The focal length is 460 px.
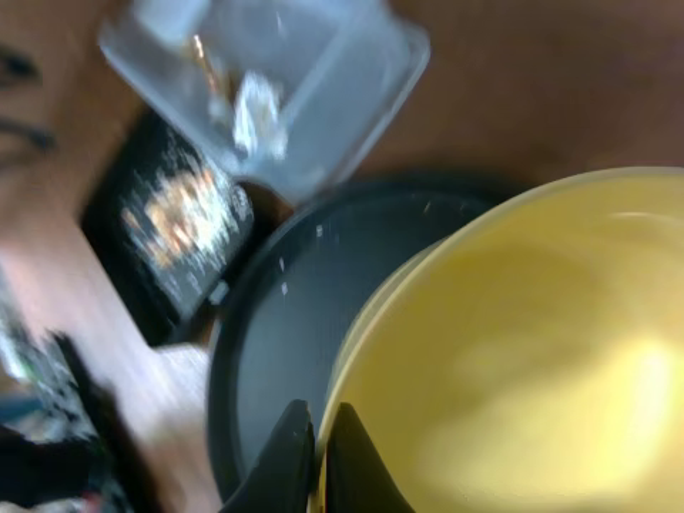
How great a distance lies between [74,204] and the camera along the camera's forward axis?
66.4 cm

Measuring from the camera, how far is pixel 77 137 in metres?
0.701

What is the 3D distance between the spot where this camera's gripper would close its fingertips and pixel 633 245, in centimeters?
8.6

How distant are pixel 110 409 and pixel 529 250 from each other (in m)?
0.553

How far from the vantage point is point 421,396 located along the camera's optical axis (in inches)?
4.79

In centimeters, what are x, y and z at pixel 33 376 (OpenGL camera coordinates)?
(-40.3, -15.7, -57.5)

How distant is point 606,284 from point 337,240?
0.311 meters

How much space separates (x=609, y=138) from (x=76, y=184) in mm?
681

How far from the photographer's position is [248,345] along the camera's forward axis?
17.47 inches

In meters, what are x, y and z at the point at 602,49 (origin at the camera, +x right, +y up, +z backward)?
(0.190, 0.152, -0.348)

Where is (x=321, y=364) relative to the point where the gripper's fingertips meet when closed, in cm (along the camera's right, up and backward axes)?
(-1.2, -5.8, -30.6)

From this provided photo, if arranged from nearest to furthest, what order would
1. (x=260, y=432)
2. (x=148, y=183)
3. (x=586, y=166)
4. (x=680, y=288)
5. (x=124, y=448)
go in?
(x=680, y=288) → (x=586, y=166) → (x=260, y=432) → (x=124, y=448) → (x=148, y=183)

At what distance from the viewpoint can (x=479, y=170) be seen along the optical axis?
36.9 centimetres

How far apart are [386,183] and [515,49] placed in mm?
147

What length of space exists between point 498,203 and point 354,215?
0.123 meters

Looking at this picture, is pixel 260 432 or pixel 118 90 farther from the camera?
pixel 118 90

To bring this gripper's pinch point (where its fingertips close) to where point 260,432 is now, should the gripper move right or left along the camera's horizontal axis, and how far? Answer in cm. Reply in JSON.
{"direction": "left", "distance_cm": 6.9}

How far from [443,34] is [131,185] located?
41.2cm

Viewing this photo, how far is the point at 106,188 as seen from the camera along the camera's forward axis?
23.00 inches

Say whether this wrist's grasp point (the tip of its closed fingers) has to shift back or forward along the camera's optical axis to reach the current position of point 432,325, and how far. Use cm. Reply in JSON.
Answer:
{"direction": "forward", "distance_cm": 2.4}

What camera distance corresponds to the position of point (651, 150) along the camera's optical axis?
0.319m

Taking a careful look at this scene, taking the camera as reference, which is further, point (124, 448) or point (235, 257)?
point (124, 448)

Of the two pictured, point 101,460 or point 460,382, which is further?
point 101,460

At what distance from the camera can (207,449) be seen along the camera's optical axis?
16.83 inches

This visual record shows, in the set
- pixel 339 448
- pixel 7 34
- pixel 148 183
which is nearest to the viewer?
pixel 339 448

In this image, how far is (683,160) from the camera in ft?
1.013

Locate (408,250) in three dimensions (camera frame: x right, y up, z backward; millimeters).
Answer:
(54, 5, -385)
